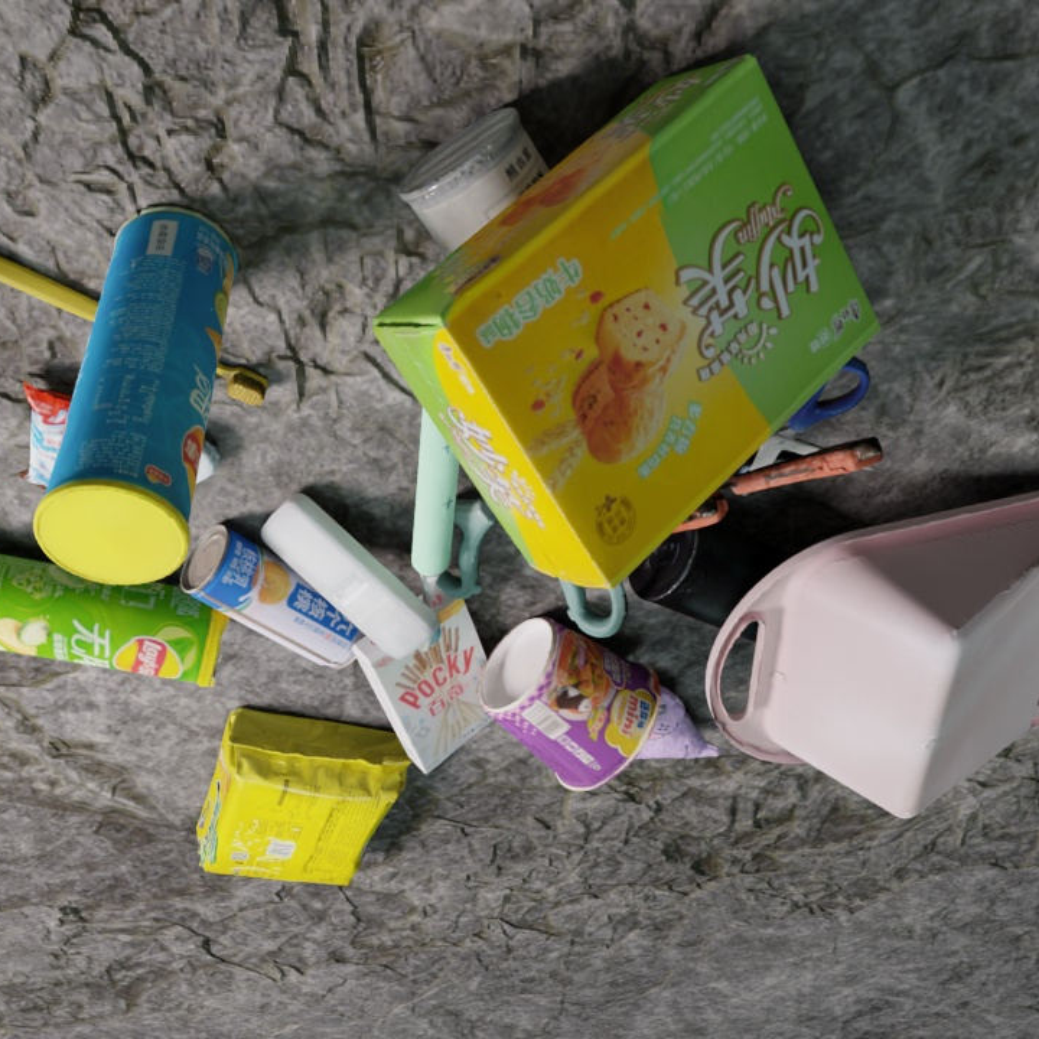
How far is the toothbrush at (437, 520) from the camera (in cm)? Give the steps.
Edge pixels: (440, 432), (428, 601)
True size parallel to the image plane ≈ 11.2 cm
Size in pixels = sqrt((440 - 428)^2 + (601 - 432)^2) = 169 px
Focal length ≈ 1320 px
Distance from the camera = focal length * true size / size in pixels = 1320 * 11.2 / 169 = 87.5 cm
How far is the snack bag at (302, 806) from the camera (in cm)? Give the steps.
Edge pixels: (214, 768), (398, 796)
True size parallel to the image plane ≈ 16.4 cm
Size in pixels = sqrt((398 - 214)^2 + (796 - 768)^2) = 186 px
Distance from the camera = focal length * true size / size in pixels = 1320 * 16.4 / 186 = 116.4 cm
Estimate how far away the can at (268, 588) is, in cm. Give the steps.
Edge pixels: (192, 547), (356, 640)
True size parallel to the image plane ≈ 13.5 cm
Size in pixels = sqrt((356 - 192)^2 + (640 - 547)^2) = 189 px
Distance from the camera = focal length * true size / size in pixels = 1320 * 13.5 / 189 = 94.3 cm
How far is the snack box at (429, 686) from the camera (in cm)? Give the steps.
Edge pixels: (366, 637), (422, 772)
True size parallel to the image plane ≈ 11.1 cm
Size in pixels = sqrt((422 - 366)^2 + (772 - 637)^2) = 146 px
Distance from the camera = focal length * true size / size in pixels = 1320 * 11.1 / 146 = 100.4 cm
